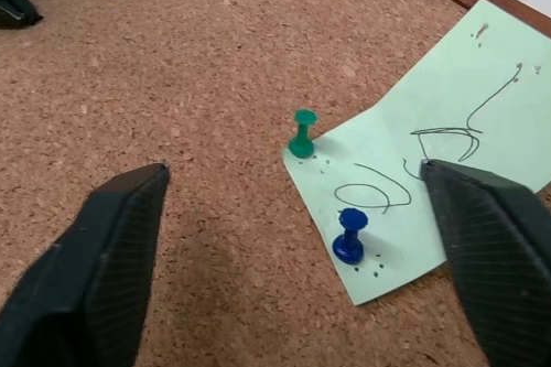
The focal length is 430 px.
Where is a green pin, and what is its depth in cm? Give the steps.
Position in the image: (302, 133)
Endpoints: (299, 158), (304, 109)
Span in the image = sqrt((304 - 299)**2 + (158 - 109)**2) = 49 px
Actual span ~ 1.5 cm
Depth = focal length * actual span / span in the image = 430 * 1.5 / 49 = 13.2 cm
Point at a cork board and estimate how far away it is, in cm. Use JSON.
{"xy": [128, 71], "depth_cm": 16.1}
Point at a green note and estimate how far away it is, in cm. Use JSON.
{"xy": [479, 108], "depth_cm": 11.7}
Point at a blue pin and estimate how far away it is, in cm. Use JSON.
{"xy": [349, 234], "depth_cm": 10.2}
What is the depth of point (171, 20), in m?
0.18
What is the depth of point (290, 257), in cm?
10.9
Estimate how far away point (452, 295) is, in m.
0.10
